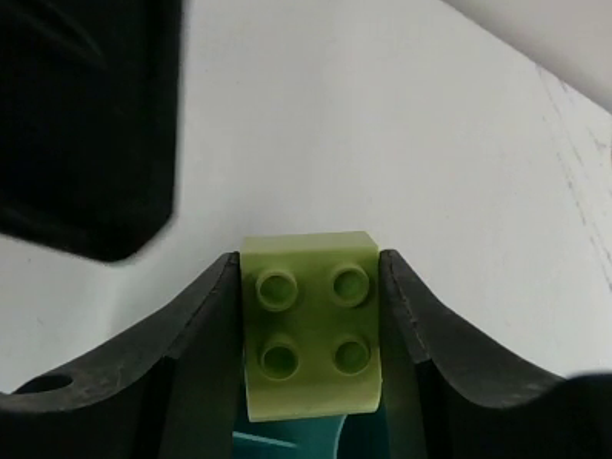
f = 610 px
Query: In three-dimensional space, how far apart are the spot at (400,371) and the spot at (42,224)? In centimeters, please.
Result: 5.8 cm
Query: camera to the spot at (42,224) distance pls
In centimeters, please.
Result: 7.9 cm
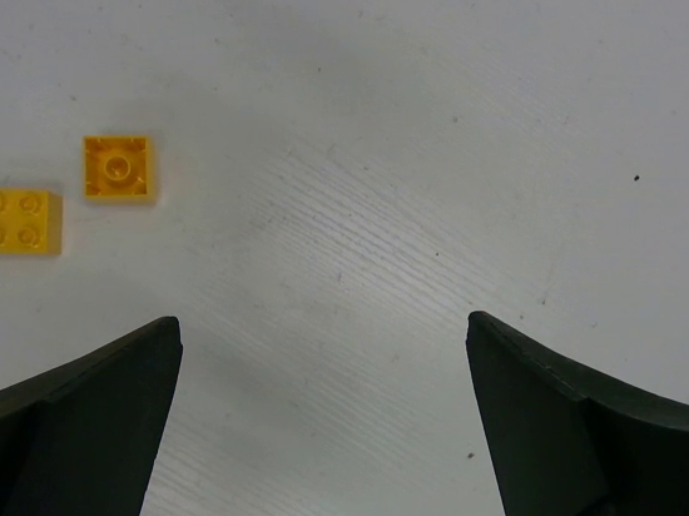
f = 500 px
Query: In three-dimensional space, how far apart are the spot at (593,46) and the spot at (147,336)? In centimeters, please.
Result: 33.1 cm
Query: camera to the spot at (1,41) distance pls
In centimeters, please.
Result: 26.2 cm
